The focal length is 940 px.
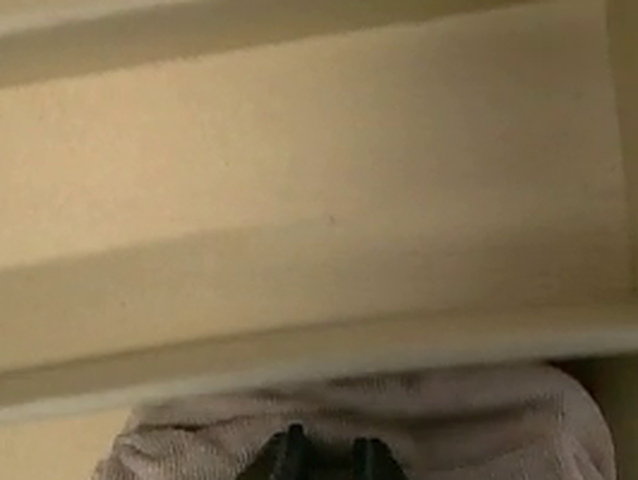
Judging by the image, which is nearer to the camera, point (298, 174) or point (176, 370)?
point (176, 370)

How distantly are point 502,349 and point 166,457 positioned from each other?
56 millimetres

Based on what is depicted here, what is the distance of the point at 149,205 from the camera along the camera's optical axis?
18.0 cm

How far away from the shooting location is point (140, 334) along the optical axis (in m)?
0.18

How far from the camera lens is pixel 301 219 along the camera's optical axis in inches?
6.98

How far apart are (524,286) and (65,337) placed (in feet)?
0.29

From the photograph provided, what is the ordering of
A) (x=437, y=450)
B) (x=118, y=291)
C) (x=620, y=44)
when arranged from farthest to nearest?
(x=118, y=291), (x=620, y=44), (x=437, y=450)

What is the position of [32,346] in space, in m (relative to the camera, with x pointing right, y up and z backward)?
(-0.056, -0.021, -0.185)

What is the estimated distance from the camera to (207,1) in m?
0.14

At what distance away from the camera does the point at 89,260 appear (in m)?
0.18

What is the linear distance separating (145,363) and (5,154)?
0.05m

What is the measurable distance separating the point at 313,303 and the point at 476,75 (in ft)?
0.17

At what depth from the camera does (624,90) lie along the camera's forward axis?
6.34 inches

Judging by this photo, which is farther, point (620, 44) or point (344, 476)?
point (620, 44)

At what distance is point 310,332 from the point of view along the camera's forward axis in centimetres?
17.2

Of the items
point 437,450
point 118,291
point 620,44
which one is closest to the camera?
point 437,450

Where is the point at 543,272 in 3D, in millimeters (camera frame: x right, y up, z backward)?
(42, -6, -173)

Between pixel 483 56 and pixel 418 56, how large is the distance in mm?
12

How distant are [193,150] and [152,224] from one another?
0.02 metres

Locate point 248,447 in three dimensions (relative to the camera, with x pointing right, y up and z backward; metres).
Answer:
(-0.011, -0.033, -0.146)

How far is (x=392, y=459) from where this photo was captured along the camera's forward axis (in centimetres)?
12.8

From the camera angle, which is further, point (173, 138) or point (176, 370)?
point (173, 138)

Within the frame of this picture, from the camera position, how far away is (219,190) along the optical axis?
179 mm
